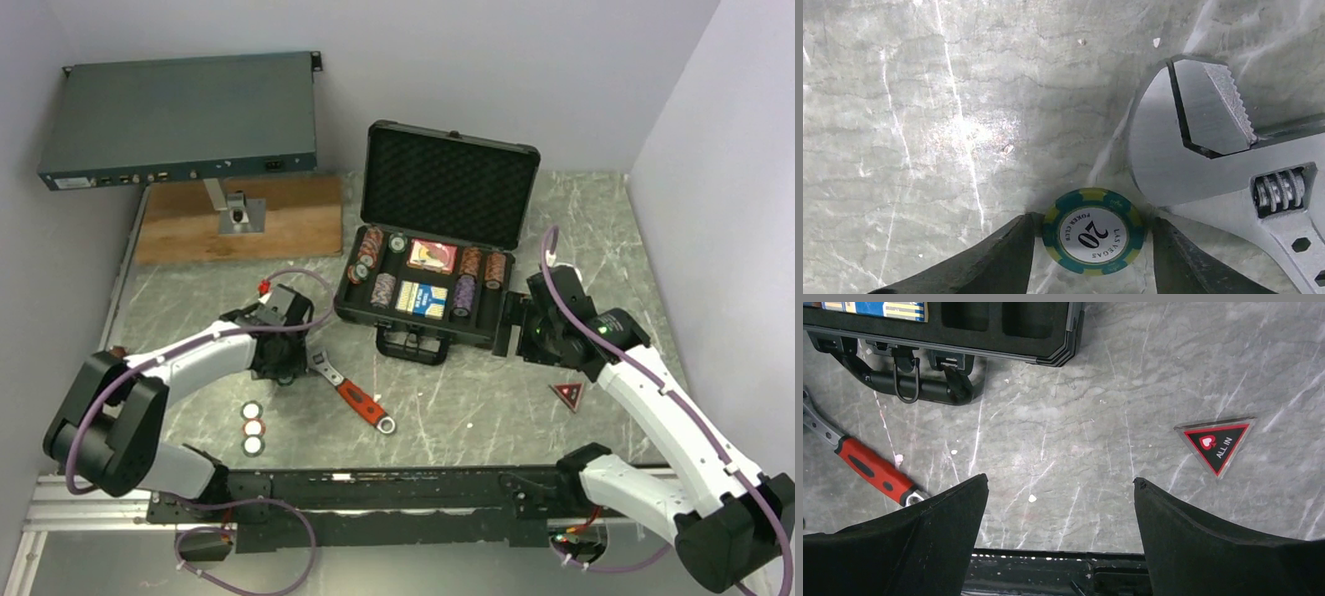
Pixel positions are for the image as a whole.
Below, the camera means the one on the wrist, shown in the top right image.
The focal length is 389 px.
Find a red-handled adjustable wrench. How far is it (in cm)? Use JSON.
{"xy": [1232, 160], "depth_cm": 12.2}
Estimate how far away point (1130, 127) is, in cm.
12.1
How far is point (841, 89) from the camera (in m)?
0.13
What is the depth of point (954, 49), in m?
0.12
